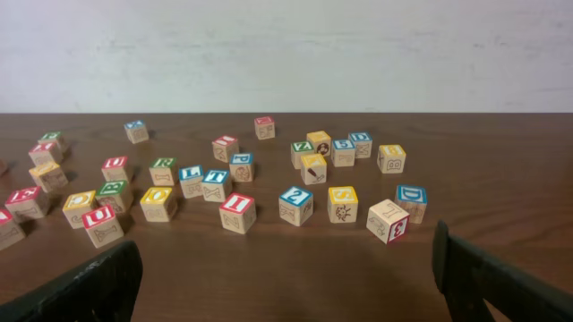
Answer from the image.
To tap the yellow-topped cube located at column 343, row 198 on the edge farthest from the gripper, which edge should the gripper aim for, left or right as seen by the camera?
Right

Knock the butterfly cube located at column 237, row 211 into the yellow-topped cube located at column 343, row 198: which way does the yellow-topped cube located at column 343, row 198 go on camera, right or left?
Right

